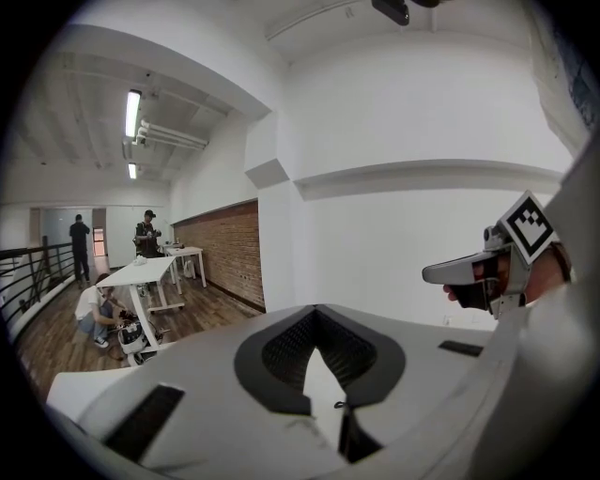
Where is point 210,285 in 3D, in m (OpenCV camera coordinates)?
(-1.612, 0.817, 2.275)

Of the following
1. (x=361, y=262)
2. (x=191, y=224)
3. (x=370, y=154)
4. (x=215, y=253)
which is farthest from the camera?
(x=191, y=224)

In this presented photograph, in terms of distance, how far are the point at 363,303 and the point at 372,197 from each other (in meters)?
0.815

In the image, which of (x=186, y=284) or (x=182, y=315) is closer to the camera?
(x=182, y=315)

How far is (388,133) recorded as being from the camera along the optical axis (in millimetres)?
677

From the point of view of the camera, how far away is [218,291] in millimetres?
2041

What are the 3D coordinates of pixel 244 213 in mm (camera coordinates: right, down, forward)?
(-680, -322, 1662)

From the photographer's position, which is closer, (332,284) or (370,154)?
(370,154)

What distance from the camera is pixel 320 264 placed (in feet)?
3.876

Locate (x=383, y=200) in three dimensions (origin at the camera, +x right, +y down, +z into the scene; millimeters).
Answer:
(590, -280, 893)

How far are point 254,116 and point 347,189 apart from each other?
1042 mm

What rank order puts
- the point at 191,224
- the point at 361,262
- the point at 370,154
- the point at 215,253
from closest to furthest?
the point at 370,154 < the point at 361,262 < the point at 215,253 < the point at 191,224

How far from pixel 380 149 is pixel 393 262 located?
0.762 meters

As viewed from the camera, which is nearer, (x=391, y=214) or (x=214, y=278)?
(x=391, y=214)

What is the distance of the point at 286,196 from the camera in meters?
1.089

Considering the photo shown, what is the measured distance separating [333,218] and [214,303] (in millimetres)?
1858

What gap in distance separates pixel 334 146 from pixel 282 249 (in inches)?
34.49

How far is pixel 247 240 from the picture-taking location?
5.429 ft

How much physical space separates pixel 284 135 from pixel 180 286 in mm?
2863

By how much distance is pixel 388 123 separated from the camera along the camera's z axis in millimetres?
662

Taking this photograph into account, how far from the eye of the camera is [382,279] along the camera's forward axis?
0.925 meters

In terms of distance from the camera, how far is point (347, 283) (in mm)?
1063

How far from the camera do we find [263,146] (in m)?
0.999
